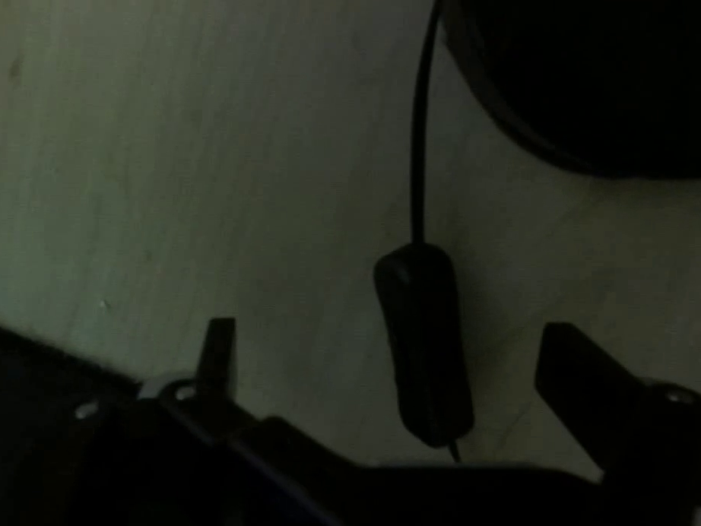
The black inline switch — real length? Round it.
2 inches or so.
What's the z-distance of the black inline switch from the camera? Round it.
It's about 6 inches away.
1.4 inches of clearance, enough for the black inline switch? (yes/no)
Yes.
